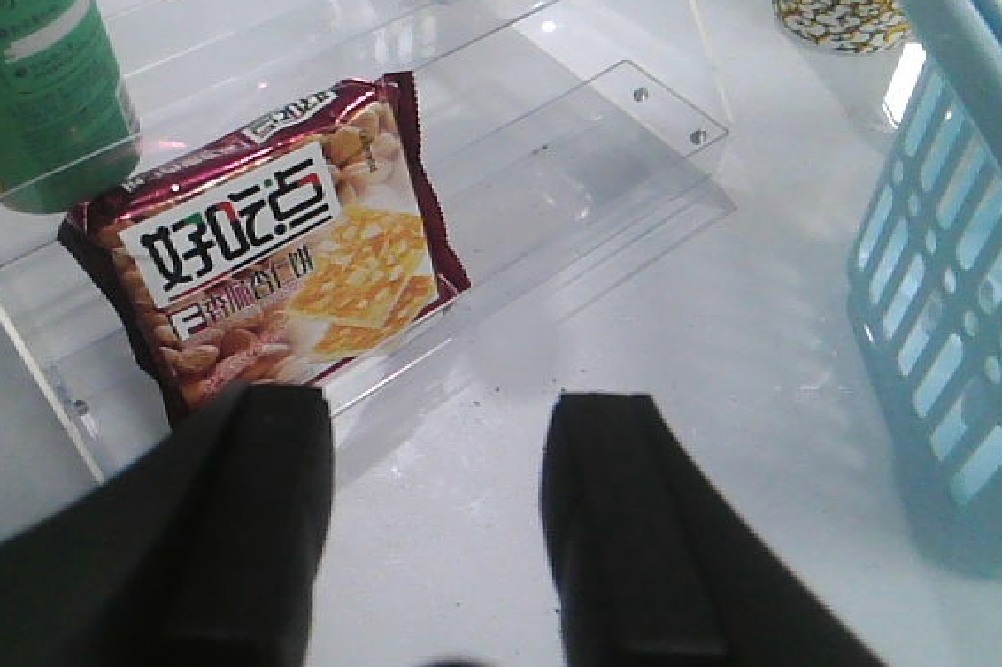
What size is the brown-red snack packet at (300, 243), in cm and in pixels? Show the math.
Real span ≈ 13.6 cm
Edges: (124, 327), (428, 183)
Span in the image = √((428 − 124)² + (327 − 183)²) = 336 px
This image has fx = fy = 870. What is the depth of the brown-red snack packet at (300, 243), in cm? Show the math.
Depth = focal length × real span ÷ span in the image = 870 × 13.6 ÷ 336 = 35.2 cm
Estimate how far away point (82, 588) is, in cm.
7.0
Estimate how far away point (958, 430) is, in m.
0.329
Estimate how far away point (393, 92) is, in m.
0.353
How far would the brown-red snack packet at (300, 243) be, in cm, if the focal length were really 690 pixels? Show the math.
Depth = focal length × real span ÷ span in the image = 690 × 13.6 ÷ 336 = 27.9 cm
